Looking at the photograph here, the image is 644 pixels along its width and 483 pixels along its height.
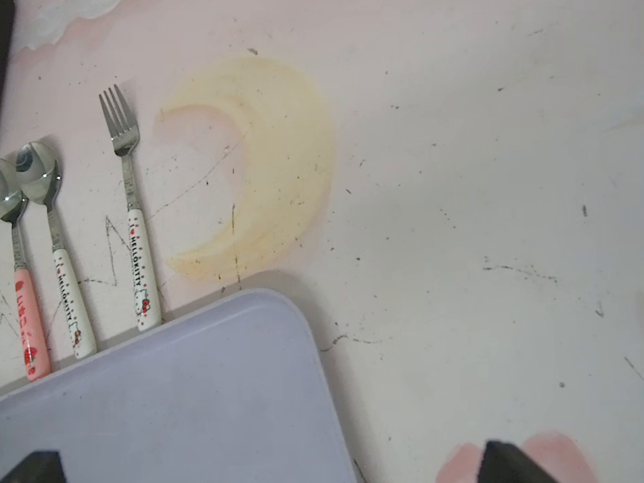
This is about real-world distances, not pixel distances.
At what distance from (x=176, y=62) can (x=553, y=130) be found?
0.859 feet

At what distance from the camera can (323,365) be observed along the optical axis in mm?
250

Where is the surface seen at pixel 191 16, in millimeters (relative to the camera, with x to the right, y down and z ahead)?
(-106, -170, 349)

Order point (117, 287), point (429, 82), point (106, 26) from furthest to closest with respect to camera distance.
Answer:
point (106, 26), point (117, 287), point (429, 82)

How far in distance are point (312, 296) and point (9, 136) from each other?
0.318m

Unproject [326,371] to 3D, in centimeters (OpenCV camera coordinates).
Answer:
(0.1, 6.4, 24.9)

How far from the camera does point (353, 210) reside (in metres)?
0.269

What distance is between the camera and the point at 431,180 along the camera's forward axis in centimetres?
26.2

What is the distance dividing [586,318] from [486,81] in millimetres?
128

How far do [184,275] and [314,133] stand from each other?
120mm

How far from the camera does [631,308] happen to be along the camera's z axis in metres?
0.223

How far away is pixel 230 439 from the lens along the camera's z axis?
0.253 meters

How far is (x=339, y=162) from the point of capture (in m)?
0.279

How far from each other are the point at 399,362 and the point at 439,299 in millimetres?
37

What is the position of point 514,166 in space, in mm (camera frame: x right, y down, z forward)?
(99, -38, 253)

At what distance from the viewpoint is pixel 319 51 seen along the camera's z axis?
1.003 feet

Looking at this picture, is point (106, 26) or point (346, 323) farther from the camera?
point (106, 26)

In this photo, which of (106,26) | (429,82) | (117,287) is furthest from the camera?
(106,26)

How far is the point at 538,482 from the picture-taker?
8.7 cm

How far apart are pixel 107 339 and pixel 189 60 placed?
201 millimetres

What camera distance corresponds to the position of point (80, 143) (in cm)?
34.6

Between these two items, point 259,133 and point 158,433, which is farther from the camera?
point 259,133
